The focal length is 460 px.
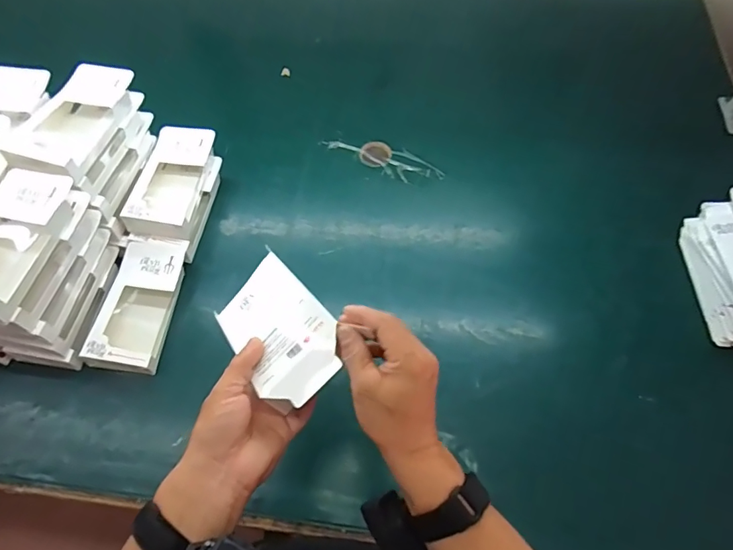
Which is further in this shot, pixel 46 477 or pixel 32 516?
pixel 32 516

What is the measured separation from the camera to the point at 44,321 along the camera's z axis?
1.834 ft

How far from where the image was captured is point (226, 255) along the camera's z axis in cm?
77.4

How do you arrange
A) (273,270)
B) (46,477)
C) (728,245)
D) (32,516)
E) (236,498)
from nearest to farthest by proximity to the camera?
(236,498), (273,270), (46,477), (728,245), (32,516)

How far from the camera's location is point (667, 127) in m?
0.916

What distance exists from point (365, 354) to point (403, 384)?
4.5cm

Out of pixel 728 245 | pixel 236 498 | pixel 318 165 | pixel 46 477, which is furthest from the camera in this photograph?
pixel 318 165

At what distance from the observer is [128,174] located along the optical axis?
27.22 inches

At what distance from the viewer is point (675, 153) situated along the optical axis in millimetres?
871

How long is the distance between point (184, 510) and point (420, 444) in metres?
0.195

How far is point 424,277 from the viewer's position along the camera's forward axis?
0.737m

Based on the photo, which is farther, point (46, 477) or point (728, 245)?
point (728, 245)

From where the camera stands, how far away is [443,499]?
355 millimetres

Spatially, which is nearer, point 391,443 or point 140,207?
point 391,443

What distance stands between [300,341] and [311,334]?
0.012m

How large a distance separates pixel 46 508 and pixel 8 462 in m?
0.928

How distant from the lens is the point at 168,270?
0.692 meters

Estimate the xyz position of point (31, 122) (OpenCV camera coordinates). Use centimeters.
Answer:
(-46.2, -20.9, 60.8)

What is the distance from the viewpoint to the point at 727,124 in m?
0.867

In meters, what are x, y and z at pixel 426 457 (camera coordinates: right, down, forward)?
(0.047, 0.145, 0.368)

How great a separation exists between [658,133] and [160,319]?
0.957m

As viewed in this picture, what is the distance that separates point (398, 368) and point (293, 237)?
43.6 centimetres

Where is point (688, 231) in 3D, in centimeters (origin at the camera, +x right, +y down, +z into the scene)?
(49.8, -6.7, 74.2)
